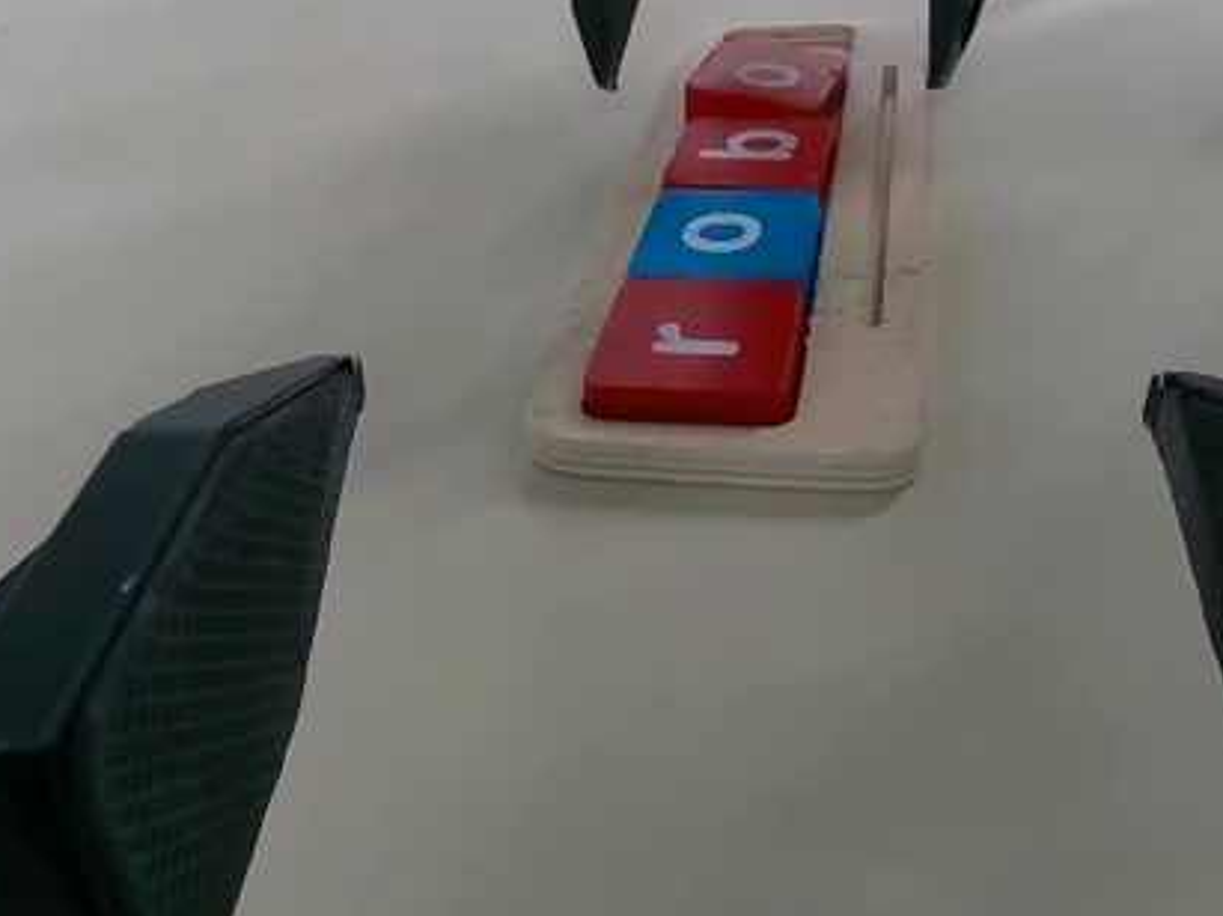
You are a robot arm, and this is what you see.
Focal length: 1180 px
Query: need width of the red block located at (706, 355)
[millimetres] A rough figure will do.
Result: 33
